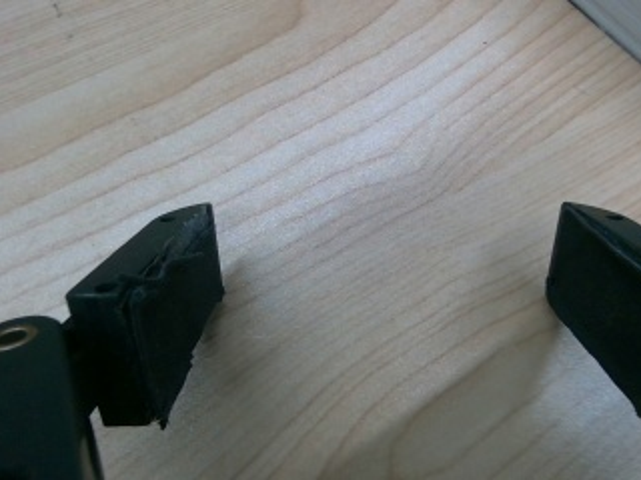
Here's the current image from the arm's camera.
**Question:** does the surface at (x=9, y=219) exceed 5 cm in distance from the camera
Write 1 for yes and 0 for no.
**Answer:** 1

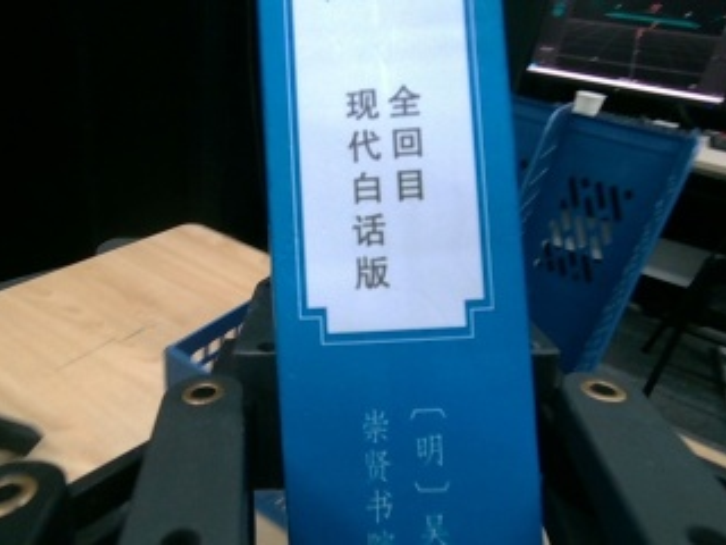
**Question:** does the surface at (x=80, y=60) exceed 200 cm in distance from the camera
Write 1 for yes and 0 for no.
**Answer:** 0

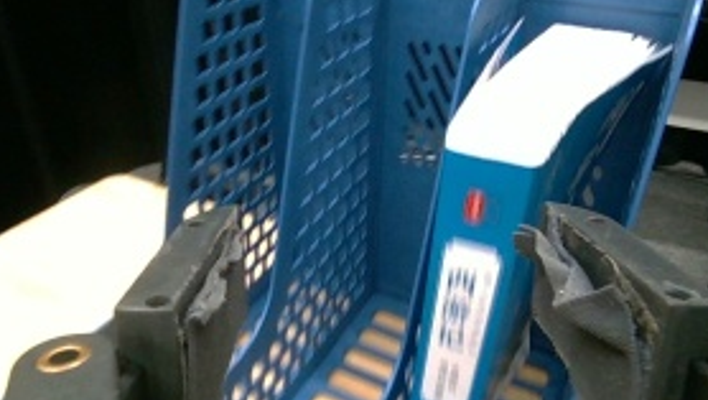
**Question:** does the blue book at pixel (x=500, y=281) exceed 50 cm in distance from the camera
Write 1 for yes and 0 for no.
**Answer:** 0

